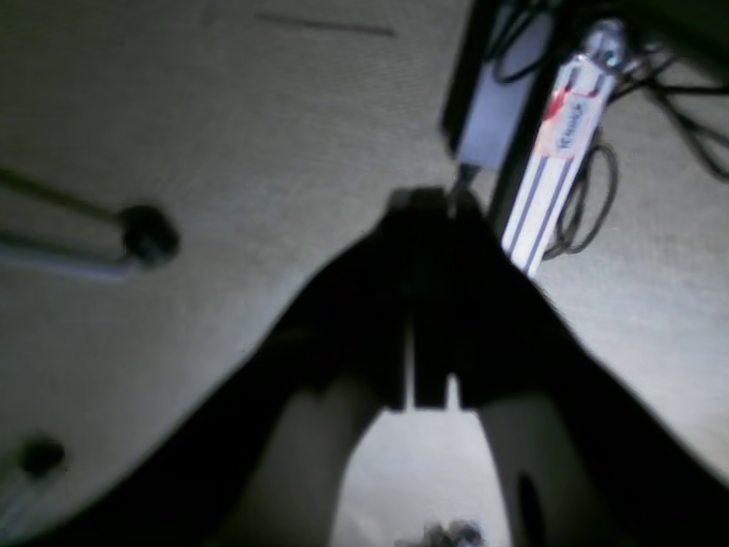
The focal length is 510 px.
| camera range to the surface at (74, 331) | 88 centimetres |
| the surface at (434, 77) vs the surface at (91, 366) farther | the surface at (91, 366) |
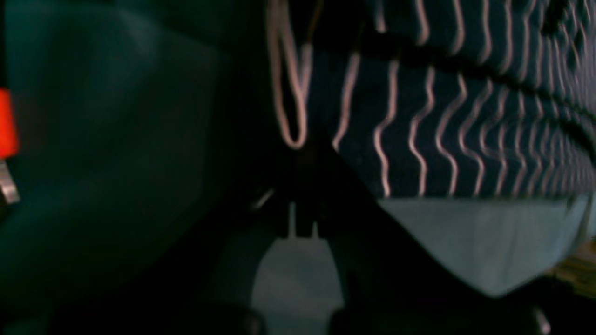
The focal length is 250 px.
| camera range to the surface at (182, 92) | 9 centimetres |
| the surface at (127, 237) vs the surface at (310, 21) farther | the surface at (310, 21) |
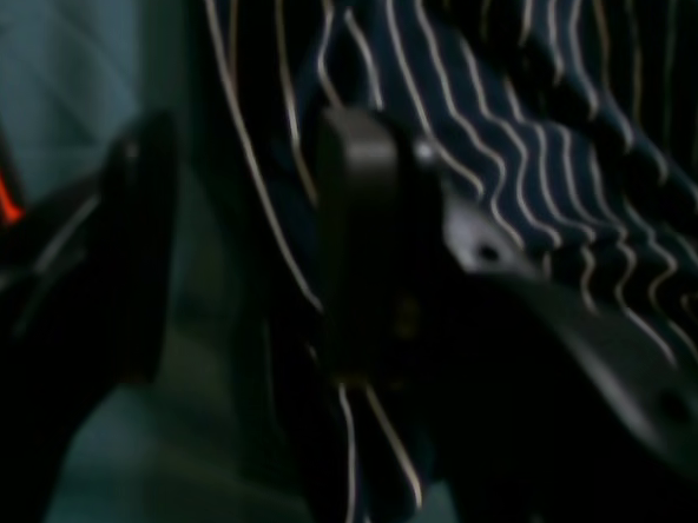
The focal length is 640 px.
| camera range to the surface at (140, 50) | 27 centimetres |
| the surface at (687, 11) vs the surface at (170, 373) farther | the surface at (687, 11) |
